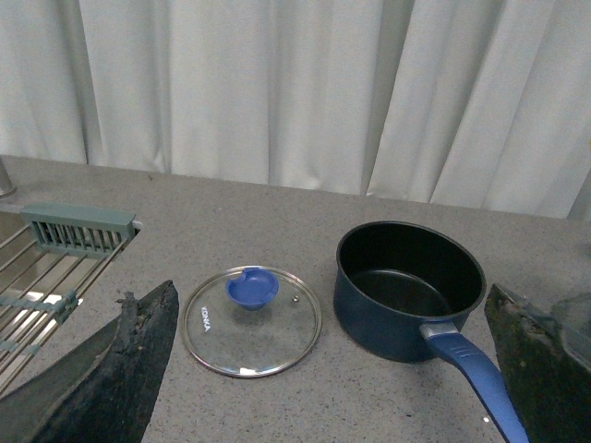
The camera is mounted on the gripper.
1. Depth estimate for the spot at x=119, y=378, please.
7.1cm
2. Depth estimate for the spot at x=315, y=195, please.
72.0cm
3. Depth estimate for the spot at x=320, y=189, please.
73.8cm
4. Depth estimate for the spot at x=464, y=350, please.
31.8cm
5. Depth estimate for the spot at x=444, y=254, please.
47.1cm
